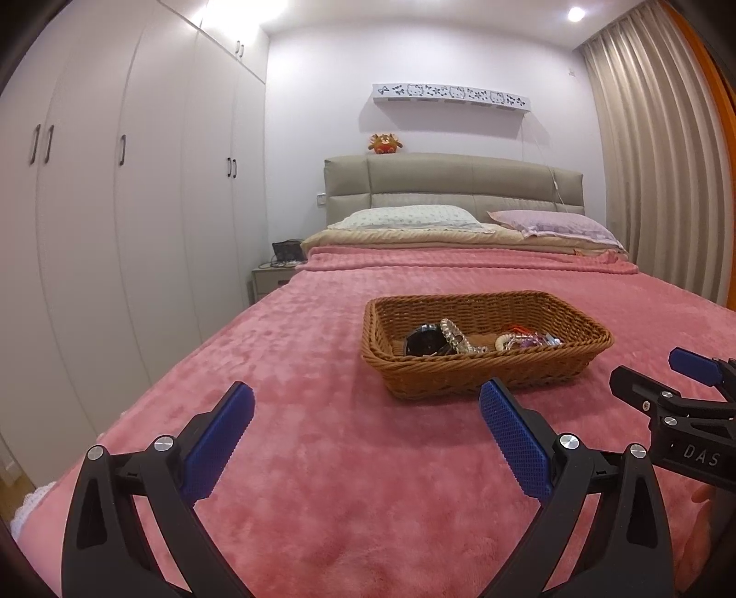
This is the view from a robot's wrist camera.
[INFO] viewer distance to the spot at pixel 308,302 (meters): 0.62
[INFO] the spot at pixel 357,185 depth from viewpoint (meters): 1.71
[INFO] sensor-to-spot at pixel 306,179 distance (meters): 1.91
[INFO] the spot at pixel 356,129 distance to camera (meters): 1.77
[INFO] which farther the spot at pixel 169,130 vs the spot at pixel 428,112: spot at pixel 428,112
